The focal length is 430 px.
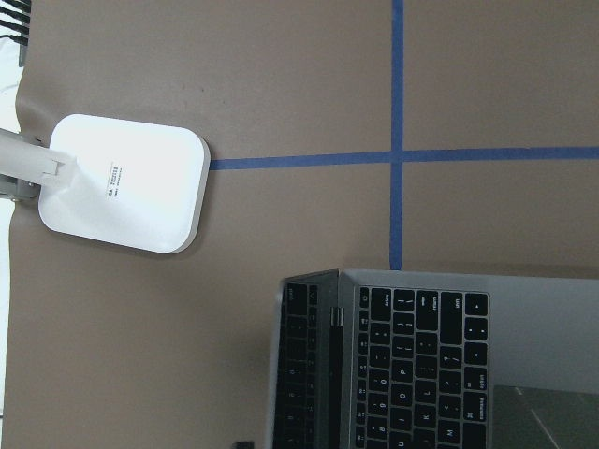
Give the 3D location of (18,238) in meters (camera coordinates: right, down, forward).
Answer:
(-0.300, 0.013, 0.462)

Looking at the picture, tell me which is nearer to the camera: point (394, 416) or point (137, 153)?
point (394, 416)

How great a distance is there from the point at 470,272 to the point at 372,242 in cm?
8.4

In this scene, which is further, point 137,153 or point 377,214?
point 137,153

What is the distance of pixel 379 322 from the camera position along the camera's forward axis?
0.363m

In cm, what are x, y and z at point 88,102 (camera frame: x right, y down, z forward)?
(-22.2, -13.0, 45.6)

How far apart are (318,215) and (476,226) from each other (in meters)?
0.134

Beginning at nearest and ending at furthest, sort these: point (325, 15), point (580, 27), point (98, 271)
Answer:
point (580, 27), point (325, 15), point (98, 271)

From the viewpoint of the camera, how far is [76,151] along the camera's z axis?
439mm

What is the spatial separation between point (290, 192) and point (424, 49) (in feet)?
0.563

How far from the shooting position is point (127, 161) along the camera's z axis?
1.397 feet

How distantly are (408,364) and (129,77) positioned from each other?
0.386m

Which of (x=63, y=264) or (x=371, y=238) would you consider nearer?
(x=371, y=238)

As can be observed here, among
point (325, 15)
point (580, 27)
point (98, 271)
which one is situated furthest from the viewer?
point (98, 271)

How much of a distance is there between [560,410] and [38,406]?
0.477 meters

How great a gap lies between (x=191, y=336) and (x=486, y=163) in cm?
30.4

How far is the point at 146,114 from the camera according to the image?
17.28 inches

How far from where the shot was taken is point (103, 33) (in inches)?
18.06

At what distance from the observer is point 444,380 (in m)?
0.345

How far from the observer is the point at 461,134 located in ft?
1.206

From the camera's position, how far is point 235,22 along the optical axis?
0.425 metres

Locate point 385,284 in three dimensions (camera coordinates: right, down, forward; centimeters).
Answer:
(7.2, 4.9, 36.6)

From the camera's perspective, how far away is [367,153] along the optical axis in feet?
1.267
